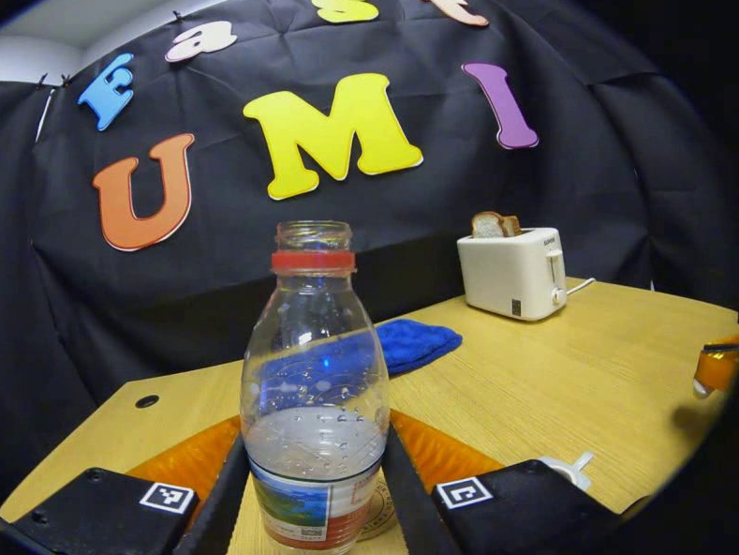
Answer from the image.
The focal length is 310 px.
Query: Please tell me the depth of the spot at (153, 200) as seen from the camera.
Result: About 51 centimetres
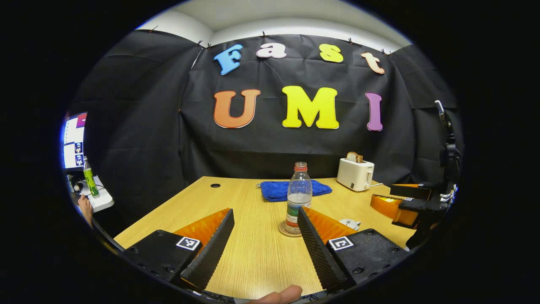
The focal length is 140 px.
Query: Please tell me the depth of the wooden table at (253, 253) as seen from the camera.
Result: About 22 centimetres
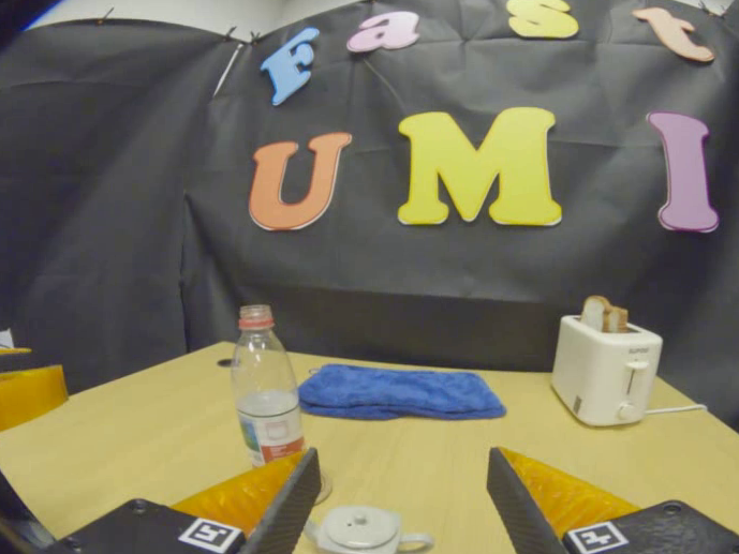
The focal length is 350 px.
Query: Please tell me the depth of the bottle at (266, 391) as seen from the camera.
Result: About 26 centimetres
